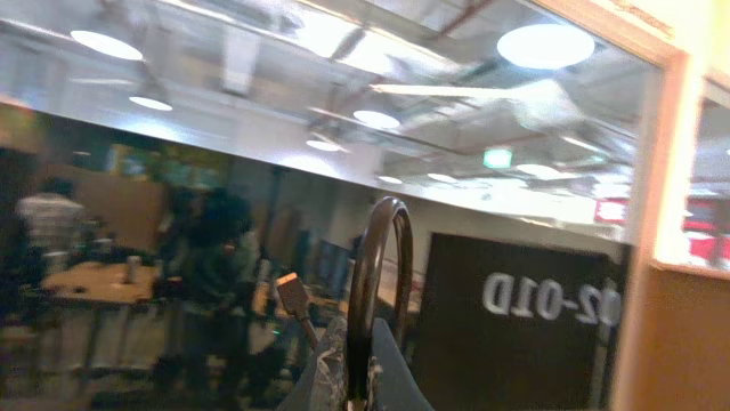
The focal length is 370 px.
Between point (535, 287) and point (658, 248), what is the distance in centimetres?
35.3

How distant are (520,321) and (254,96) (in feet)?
2.412

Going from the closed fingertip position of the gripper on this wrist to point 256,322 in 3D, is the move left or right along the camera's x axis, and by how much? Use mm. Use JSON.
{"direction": "left", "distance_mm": 192}

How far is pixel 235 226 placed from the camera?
2.090ft

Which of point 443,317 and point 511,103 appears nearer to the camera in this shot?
point 443,317

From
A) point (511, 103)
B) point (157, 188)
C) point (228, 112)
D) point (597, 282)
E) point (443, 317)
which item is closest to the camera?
point (157, 188)

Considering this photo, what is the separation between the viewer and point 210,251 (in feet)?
2.046

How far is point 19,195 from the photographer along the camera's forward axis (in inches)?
21.23

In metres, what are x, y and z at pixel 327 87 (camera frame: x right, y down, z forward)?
(-0.083, -0.257, 0.803)

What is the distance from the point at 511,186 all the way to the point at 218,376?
0.738 meters

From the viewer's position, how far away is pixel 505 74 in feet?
3.104

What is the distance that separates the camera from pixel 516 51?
2.999 feet

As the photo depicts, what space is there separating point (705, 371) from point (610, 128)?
61.1cm

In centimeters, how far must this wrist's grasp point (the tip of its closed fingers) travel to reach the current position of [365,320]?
1.3

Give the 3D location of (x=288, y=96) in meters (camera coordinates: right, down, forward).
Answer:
(-0.161, -0.226, 0.763)

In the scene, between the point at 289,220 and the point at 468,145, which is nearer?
the point at 289,220

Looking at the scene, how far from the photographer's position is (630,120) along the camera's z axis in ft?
3.189

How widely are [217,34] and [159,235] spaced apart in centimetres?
38.6

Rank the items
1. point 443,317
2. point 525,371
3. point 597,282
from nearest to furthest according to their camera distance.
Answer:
point 443,317
point 525,371
point 597,282

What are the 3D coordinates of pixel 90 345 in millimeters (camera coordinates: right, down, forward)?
(-429, 217, 571)

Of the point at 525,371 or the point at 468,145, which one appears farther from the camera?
the point at 468,145

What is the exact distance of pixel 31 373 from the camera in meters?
0.548

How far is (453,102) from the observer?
0.907m

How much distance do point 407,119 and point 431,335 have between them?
0.479 m

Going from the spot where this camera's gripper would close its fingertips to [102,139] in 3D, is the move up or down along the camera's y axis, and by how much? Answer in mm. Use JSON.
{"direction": "up", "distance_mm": 137}

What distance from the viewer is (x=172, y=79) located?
2.176ft

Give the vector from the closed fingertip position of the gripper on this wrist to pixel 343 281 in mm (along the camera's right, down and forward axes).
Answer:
(-41, 107, 601)
